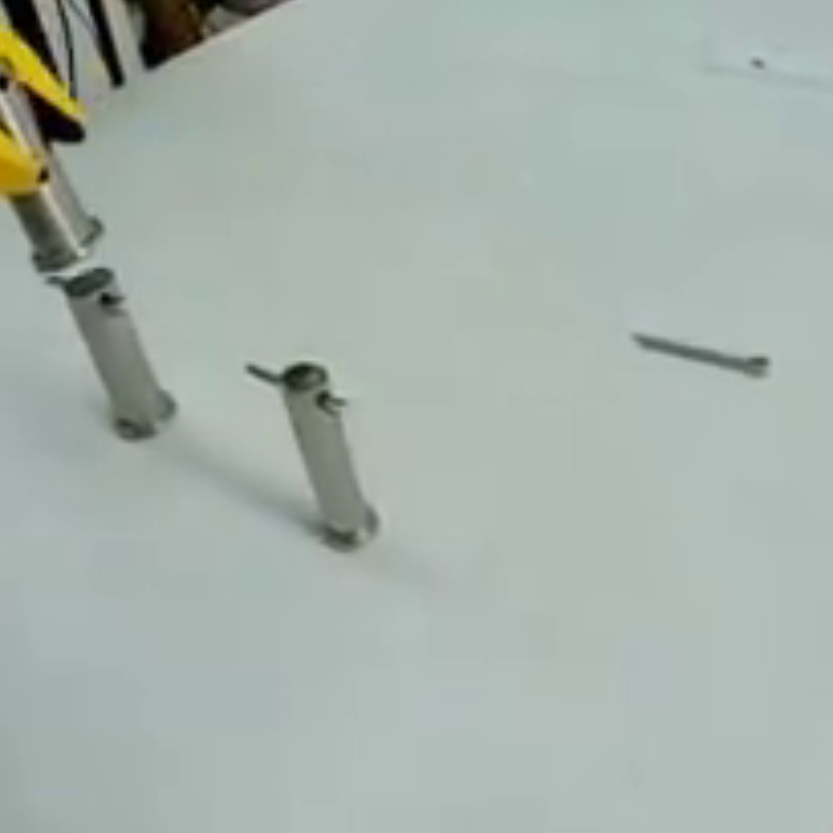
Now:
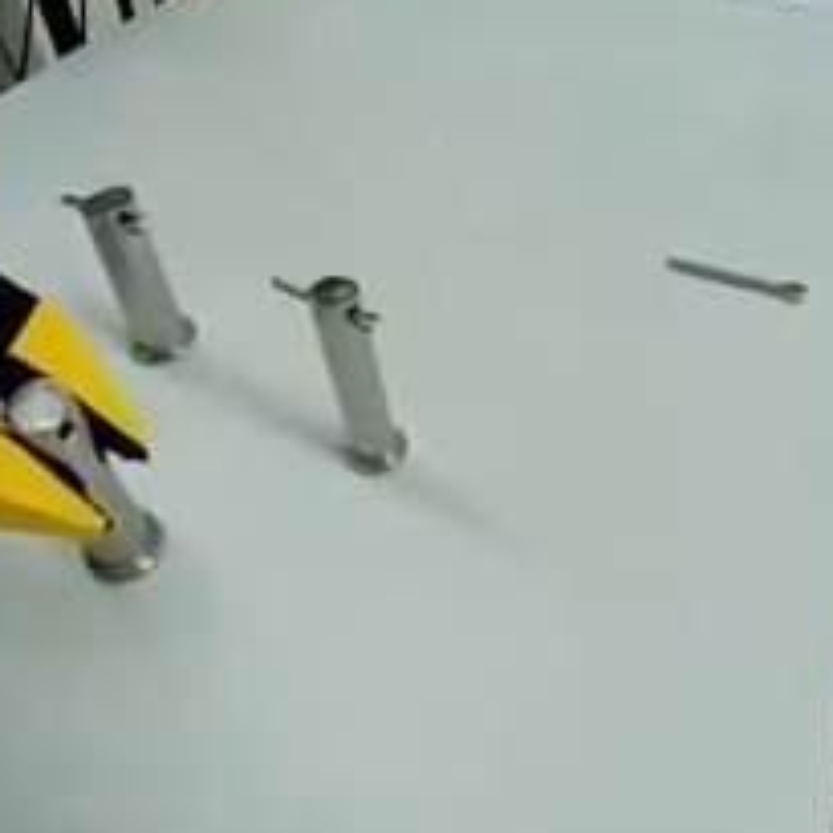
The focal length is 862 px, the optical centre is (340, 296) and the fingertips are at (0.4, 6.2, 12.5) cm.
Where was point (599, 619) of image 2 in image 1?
[568, 684]
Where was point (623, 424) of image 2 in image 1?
[593, 496]
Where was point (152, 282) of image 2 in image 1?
[132, 360]
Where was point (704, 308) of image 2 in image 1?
[677, 378]
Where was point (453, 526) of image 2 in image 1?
[428, 597]
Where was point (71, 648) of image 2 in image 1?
[50, 705]
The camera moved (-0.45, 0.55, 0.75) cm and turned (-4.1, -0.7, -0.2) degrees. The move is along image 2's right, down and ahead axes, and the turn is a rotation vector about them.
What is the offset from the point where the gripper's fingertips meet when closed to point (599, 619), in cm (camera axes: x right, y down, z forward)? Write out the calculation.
In image 1: (568, 684)
Lens distortion: too large to triangulate
Depth by eye ≈ 19.6 cm
Right of the camera ≈ 6.4 cm
Down from the camera ≈ 8.0 cm
From the fingertips = (right, down, depth) - fingertips = (6.4, 8.0, 19.6) - (0.4, 6.2, 12.5) = (6.0, 1.8, 7.1) cm
Between the fingers? no
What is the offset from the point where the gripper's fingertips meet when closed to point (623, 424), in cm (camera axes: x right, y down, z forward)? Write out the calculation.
In image 1: (593, 496)
Lens distortion: small
Without the rotation = (593, 496) rotated by (4.1, 0.7, 0.2) degrees = (600, 433)
Disparity in x = 600 - 623 = -23 px
Pixels from centre = 600 - 340 = 260 px
Depth = (focal length * move right - pixels from centre * move ahead) / disparity = (862 * (-0.45) - 260 * 0.75) / (-23) = (-387.9 - 195) / (-23) = -582.9 / (-23) = 25.3 cm
Right of the camera ≈ 8.7 cm
Down from the camera ≈ 4.0 cm
From the fingertips = (right, down, depth) - fingertips = (8.7, 4.0, 25.3) - (0.4, 6.2, 12.5) = (8.3, -2.2, 12.8) cm
Between the fingers? no
